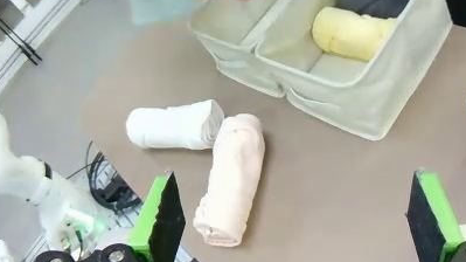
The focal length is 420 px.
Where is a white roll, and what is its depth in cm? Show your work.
Pixel: (189, 128)
Edges: (173, 108), (178, 147)
Size in pixels = √((178 - 173)² + (147 - 108)²) = 39 px
Physical size ≈ 7.7 cm
Depth = focal length × physical size / size in pixels = 420 × 7.7 / 39 = 82.9 cm
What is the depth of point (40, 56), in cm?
370.1
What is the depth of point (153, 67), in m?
1.068
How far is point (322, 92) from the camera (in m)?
0.624
